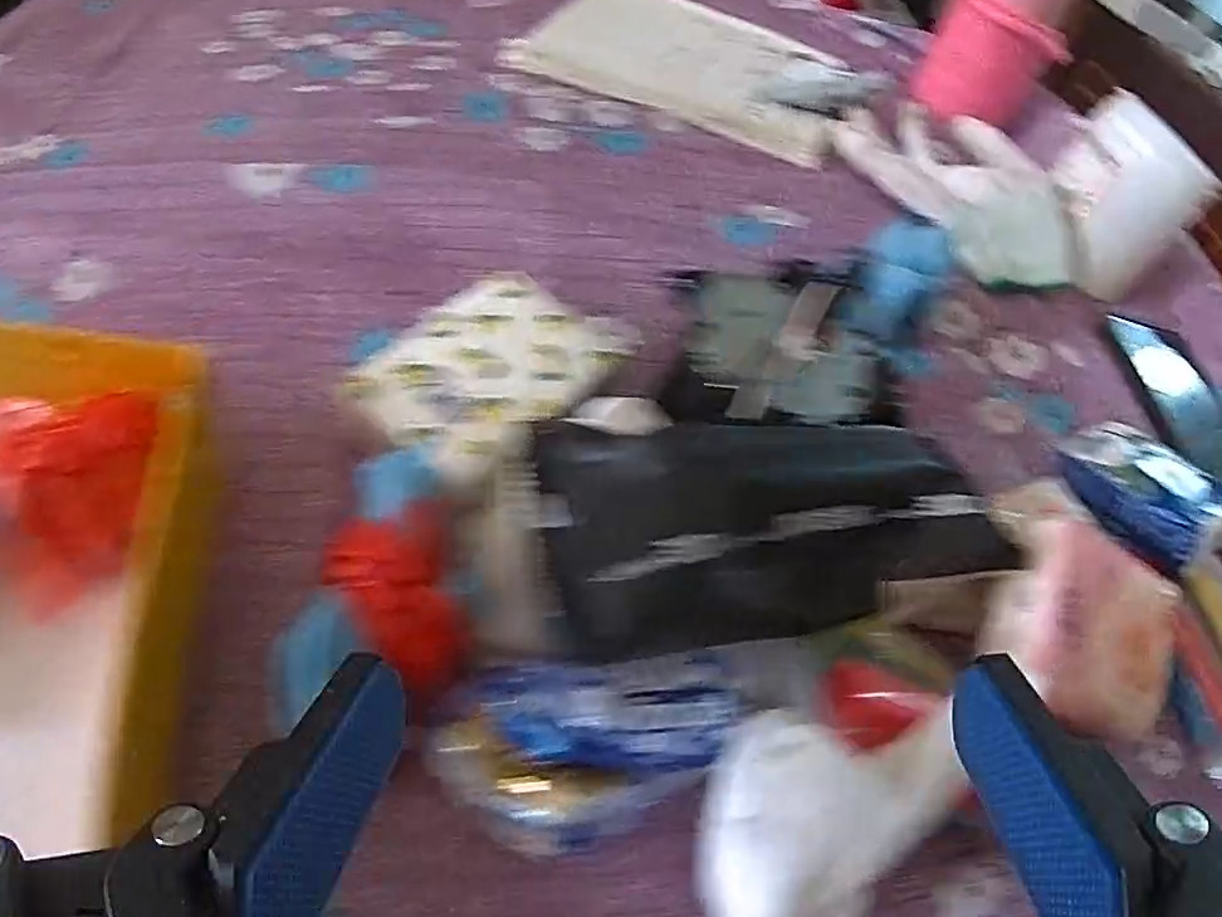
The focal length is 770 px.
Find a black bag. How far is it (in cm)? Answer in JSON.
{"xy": [687, 536], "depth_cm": 15.8}
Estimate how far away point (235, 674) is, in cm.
16.8
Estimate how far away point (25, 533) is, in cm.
14.3
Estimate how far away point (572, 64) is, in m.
0.405
